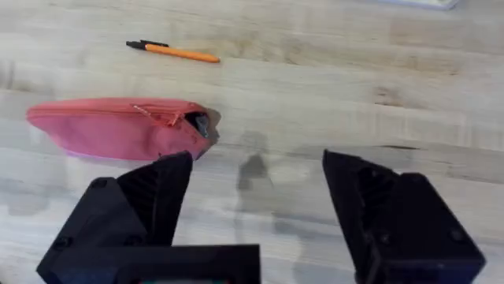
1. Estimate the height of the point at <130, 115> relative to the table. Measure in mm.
88 millimetres
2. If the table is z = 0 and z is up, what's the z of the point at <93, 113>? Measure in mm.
90 millimetres
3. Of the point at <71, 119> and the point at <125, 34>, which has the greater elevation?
The point at <71, 119>
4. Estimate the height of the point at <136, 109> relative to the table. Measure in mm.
91 millimetres
